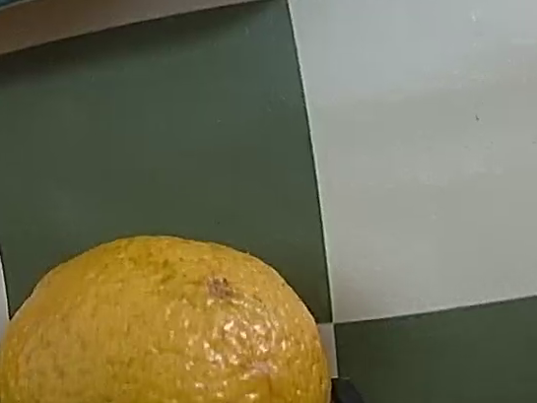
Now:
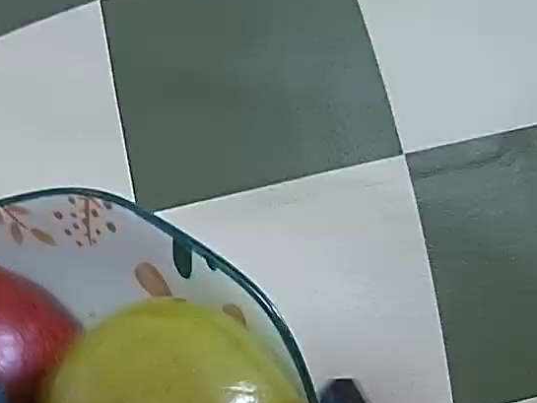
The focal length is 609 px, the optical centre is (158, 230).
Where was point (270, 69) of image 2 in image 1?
out of view
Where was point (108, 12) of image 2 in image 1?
out of view
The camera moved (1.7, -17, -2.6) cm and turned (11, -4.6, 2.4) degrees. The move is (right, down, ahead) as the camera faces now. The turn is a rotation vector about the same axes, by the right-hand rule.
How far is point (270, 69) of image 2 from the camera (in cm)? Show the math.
In image 1: out of view, so can't triangulate
Estimated depth ≈ 17.0 cm
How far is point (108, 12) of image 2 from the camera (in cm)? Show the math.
In image 1: out of view, so can't triangulate
Estimated depth ≈ 18.8 cm
